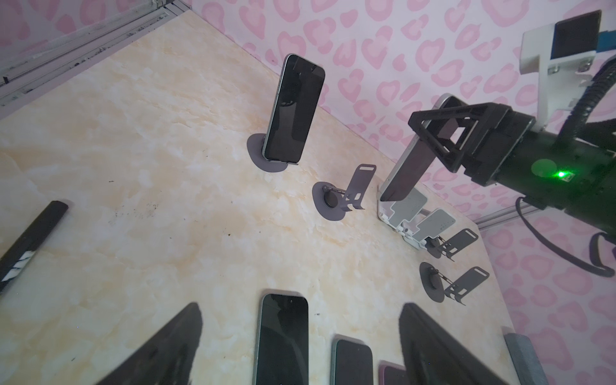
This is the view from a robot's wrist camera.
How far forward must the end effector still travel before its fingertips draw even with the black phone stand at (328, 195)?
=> The black phone stand at (328, 195): 326 mm.
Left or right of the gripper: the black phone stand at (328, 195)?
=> It's right for the black phone stand at (328, 195).
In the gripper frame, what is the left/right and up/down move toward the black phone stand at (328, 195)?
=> Move 56 mm right and 117 mm down.
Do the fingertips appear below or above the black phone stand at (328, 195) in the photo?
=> In the photo, the fingertips are below the black phone stand at (328, 195).
